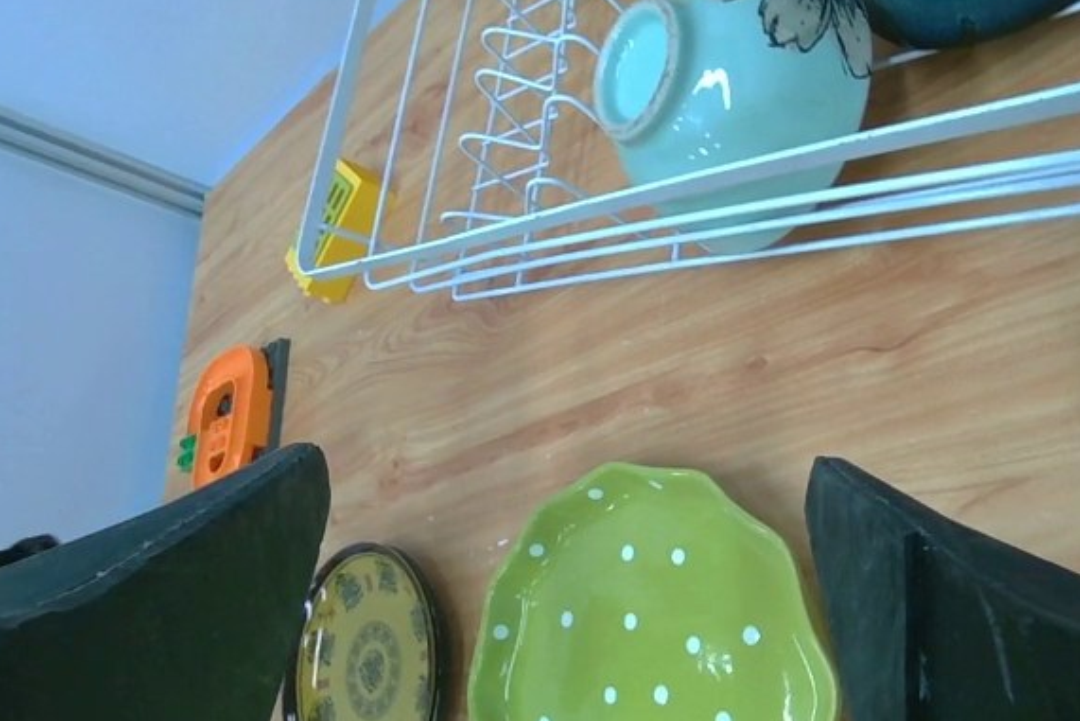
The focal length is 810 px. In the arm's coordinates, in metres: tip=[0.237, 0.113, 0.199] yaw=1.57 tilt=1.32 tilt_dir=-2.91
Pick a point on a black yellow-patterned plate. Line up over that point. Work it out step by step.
Black yellow-patterned plate: at (365, 674)
Spot straight below the gripper: (950, 558)
Gap right in the image ~ -0.343 m
Gap up in the image ~ -0.039 m
Image right, in the arm's axes = (cos(yaw), sin(yaw)) = (cos(1.57), sin(1.57)) = (0.001, 1.000)
Image up, in the arm's axes = (-sin(yaw), cos(yaw)) = (-1.000, 0.001)
Move = gap right * image right + gap up * image up = -0.343 * (0.001, 1.000) + (-0.039) * (-1.000, 0.001) = (0.039, -0.343) m
Target = tip + move = (0.237, 0.113) + (0.039, -0.343) = (0.276, -0.230) m
Distance to move = sqrt(0.039**2 + (-0.343)**2) = 0.345 m
Lined up to begin with (within 0.02 m)? 0.345 >= 0.02, so no
